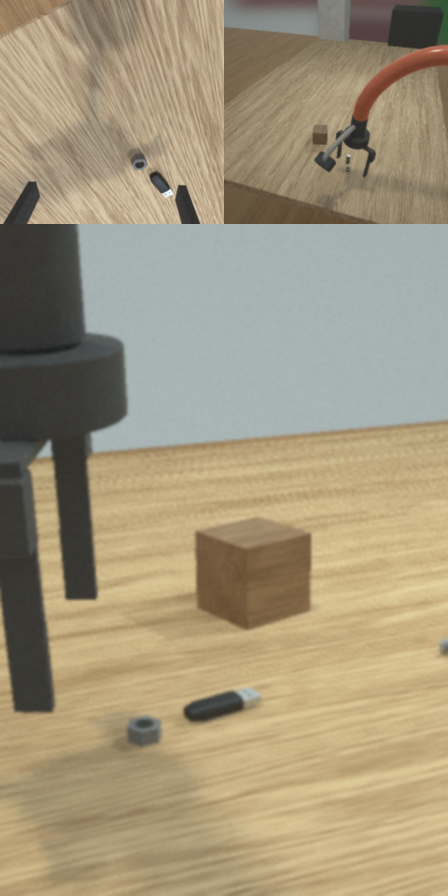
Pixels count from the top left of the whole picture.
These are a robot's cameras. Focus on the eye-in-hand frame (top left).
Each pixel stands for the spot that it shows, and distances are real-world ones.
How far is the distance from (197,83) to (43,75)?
139mm

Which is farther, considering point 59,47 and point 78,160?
point 78,160

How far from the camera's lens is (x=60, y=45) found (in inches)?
5.77

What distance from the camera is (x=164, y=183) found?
0.211 meters

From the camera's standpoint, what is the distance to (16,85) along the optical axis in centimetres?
16.1

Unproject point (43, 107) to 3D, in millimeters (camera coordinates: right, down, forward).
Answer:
(-64, -4, 171)

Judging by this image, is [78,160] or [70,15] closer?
[70,15]

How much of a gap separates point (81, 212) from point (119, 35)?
227 millimetres

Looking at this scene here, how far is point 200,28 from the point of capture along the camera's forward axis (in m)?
0.142

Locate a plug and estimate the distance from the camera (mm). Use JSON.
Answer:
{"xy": [160, 184], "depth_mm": 211}

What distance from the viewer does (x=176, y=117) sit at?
18.0 cm

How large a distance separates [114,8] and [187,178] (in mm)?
206

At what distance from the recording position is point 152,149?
7.77 inches

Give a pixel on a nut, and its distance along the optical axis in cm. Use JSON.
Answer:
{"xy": [139, 164], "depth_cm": 20.3}

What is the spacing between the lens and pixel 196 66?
15.6 centimetres

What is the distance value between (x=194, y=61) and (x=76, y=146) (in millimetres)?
142

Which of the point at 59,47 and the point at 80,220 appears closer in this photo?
the point at 59,47

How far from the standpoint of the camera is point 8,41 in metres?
0.144

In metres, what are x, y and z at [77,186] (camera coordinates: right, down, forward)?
(-0.042, 0.091, 0.220)
